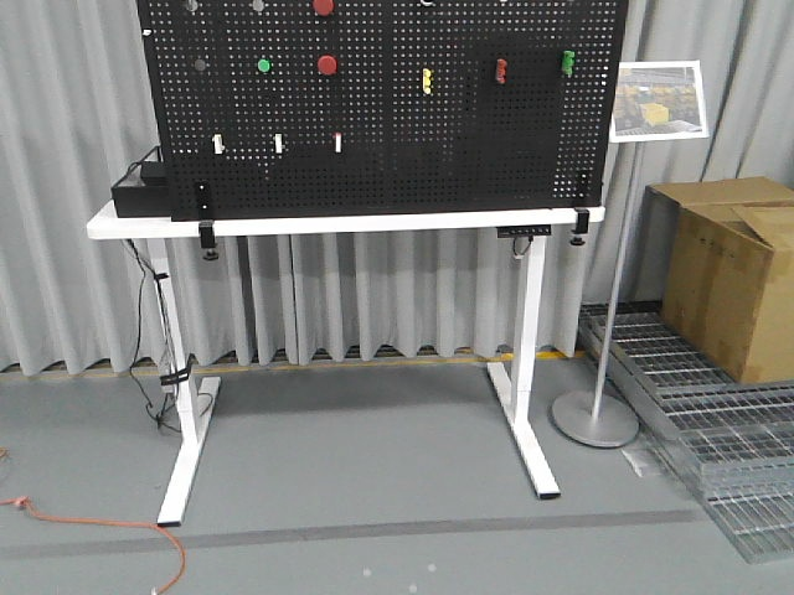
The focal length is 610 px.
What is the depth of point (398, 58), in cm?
126.8
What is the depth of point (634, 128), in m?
1.584
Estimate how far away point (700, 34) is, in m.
2.052
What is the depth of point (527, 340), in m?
1.866
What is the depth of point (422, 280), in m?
2.295
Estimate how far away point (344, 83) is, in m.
1.291
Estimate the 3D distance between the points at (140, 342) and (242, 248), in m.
0.557
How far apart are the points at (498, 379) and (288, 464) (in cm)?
82.0
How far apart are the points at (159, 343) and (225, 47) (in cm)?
138.4
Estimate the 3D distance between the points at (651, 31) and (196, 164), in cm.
159.0
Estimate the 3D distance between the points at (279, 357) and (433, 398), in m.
0.614
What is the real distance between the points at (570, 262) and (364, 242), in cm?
75.3
